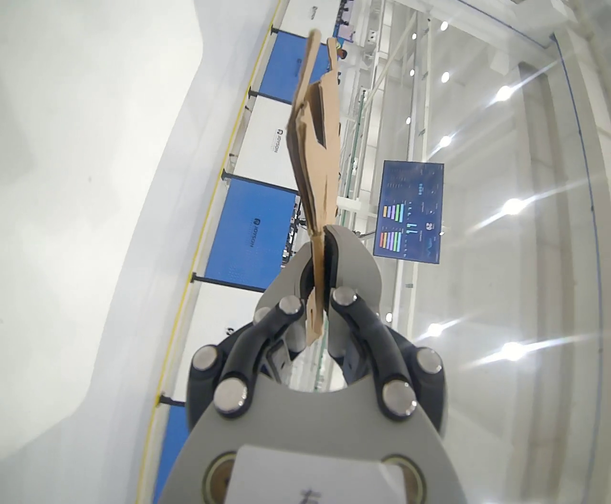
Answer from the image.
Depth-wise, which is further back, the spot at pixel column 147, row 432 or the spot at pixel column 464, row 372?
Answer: The spot at pixel column 464, row 372 is deeper.
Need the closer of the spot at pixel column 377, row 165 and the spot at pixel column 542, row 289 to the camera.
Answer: The spot at pixel column 542, row 289 is nearer.
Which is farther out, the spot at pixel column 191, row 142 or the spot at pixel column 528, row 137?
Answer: The spot at pixel column 528, row 137 is the more distant one.
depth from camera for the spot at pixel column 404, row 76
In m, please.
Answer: The camera is 5.76 m from the spot at pixel column 404, row 76.
